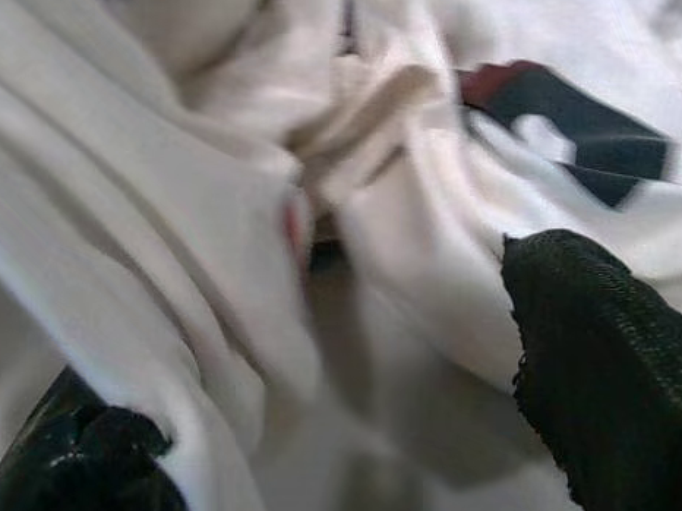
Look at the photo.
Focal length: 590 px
Q: Straight-line distance, pixel 455,73 to pixel 669,359?
[A] 29 mm
[B] 61 mm
[C] 128 mm
[D] 14 mm
A: [C]
Q: please estimate depth for pixel 278,145
[A] 78 mm
[B] 163 mm
A: [B]
Q: I want to know how far pixel 409,437 is from the camera.
[A] 77 mm
[B] 163 mm
A: [B]
Q: Work out how far pixel 570,295 is from the camera's viewpoint.
[A] 80 mm
[B] 154 mm
A: [A]
Q: Camera-to-pixel 568,71 range?
[A] 181 mm
[B] 96 mm
A: [A]
Q: How much distance separates the camera from pixel 669,359?
[A] 93 mm
[B] 65 mm
A: [B]
Q: What's the depth of pixel 586,62 in this frame?
[A] 184 mm
[B] 330 mm
[C] 592 mm
A: [A]
Q: Can you measure pixel 570,295 to pixel 409,437?
[A] 452 mm
[B] 94 mm
[C] 207 mm
A: [B]
